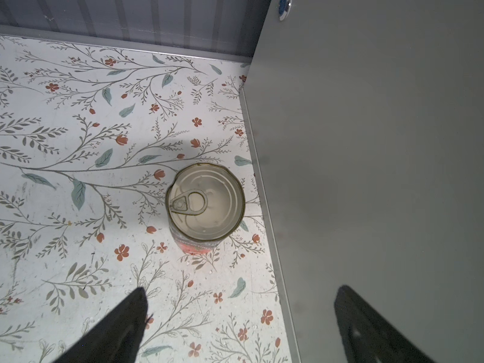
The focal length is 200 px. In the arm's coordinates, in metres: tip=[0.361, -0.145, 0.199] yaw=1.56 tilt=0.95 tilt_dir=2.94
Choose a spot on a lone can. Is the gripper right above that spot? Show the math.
Lone can: pixel (205, 201)
Going straight down, the gripper lands at: (203, 293)
Offset right in the picture ≈ -0.012 m
Offset up in the picture ≈ 0.074 m
Picture right, in the arm's axes = (cos(yaw), sin(yaw)) = (cos(1.56), sin(1.56)) = (0.011, 1.000)
Picture up, in the arm's axes = (-sin(yaw), cos(yaw)) = (-1.000, 0.011)
Move = offset right * picture right + offset up * picture up = -0.012 * (0.011, 1.000) + 0.074 * (-1.000, 0.011) = (-0.074, -0.011) m
New position = tip + move = (0.361, -0.145) + (-0.074, -0.011) = (0.287, -0.156) m
Distance to move = sqrt((-0.074)^2 + (-0.011)^2) = 0.075 m
Lined up (within 0.02 m)? 0.075 >= 0.02, so no
